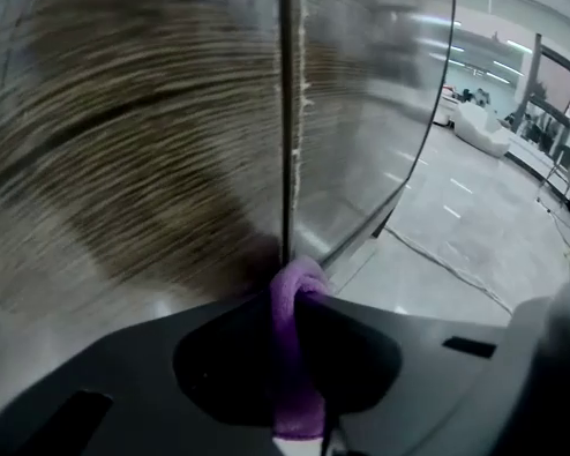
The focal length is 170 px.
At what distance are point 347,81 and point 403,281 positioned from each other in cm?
51.4

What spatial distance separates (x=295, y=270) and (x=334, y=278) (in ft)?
1.12

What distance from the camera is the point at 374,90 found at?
0.252ft

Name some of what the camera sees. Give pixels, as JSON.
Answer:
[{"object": "cloth", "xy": [295, 346]}]

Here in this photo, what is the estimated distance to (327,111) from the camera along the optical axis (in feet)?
0.21

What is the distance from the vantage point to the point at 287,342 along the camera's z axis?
92 millimetres

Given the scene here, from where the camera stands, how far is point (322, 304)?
80 mm

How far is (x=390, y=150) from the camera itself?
14.8 cm

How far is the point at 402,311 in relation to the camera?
37.8 cm

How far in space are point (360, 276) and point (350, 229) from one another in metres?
0.30

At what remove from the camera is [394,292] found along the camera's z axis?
40.5cm

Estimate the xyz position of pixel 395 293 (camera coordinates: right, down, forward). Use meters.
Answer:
(0.283, 0.174, 0.404)

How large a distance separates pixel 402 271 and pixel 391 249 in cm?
7.2

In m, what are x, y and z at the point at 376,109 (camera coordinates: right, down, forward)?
(0.060, -0.074, 0.090)

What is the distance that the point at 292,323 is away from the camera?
0.10m
